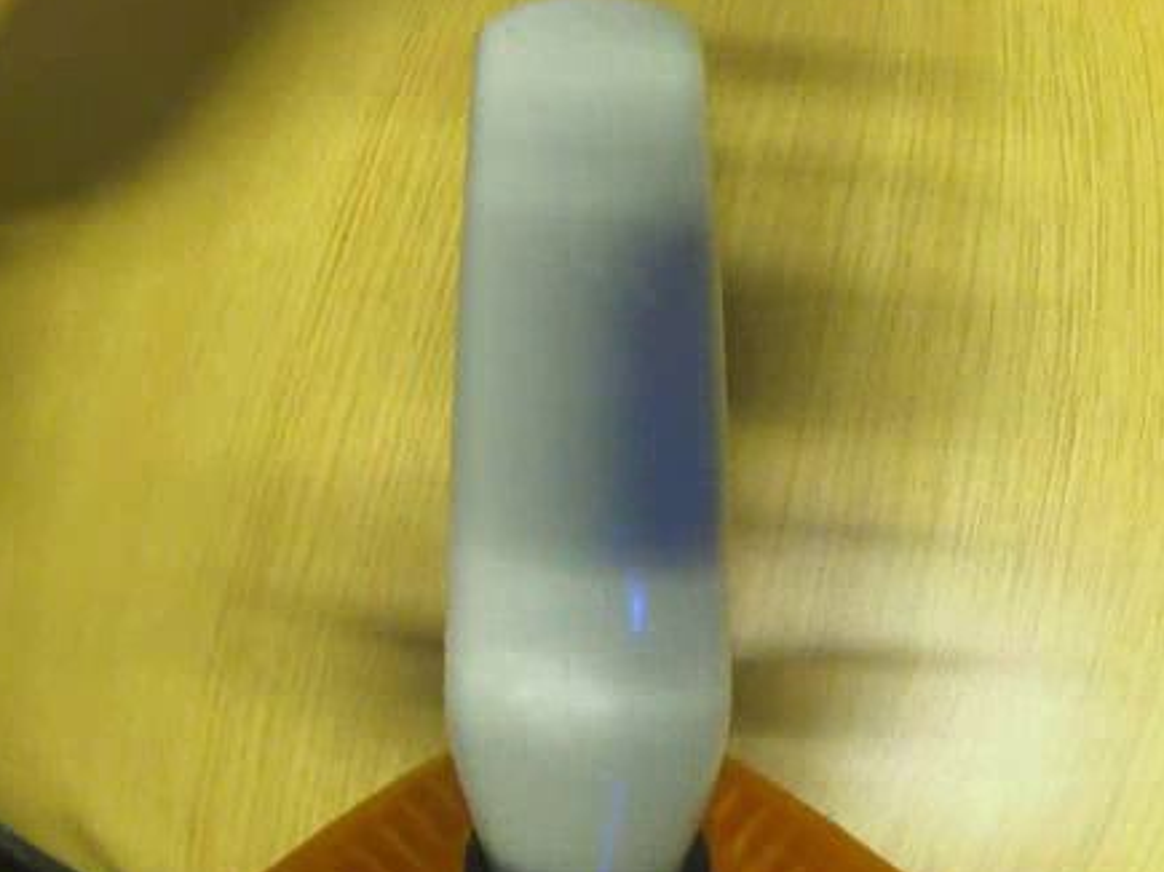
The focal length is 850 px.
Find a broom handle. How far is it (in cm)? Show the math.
Location: (584, 482)
Edge pixels: (448, 666), (729, 666)
Span in pixels = 729 - 448 = 281 px
Real span ~ 3.5 cm
Depth = focal length * real span / span in pixels = 850 * 3.5 / 281 = 10.6 cm
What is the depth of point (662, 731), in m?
0.098
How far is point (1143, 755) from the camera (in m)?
0.152
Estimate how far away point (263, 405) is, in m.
0.209
